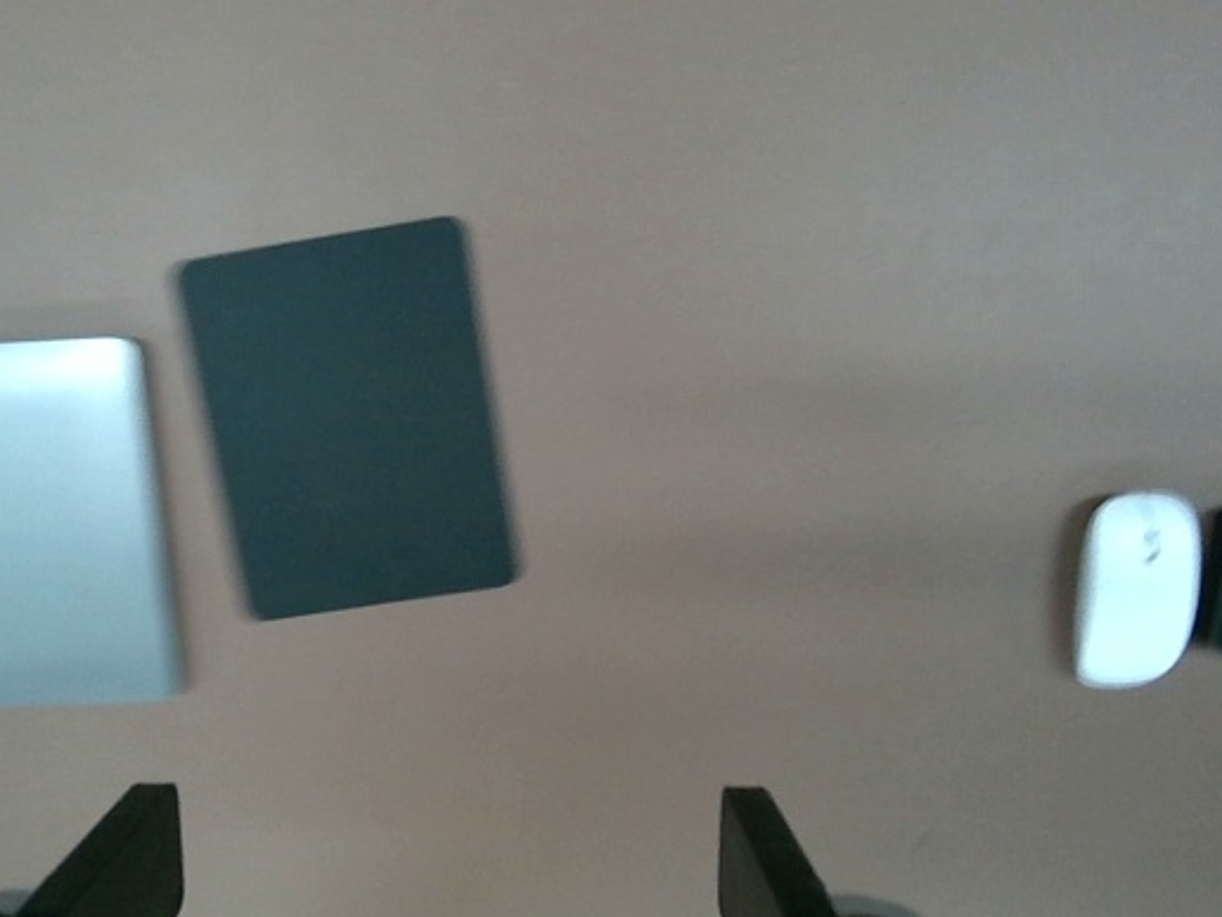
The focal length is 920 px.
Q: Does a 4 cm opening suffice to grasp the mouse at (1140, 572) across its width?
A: nope
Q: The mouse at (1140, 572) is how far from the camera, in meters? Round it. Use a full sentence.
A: Measured from the camera, the mouse at (1140, 572) is 0.50 m away.
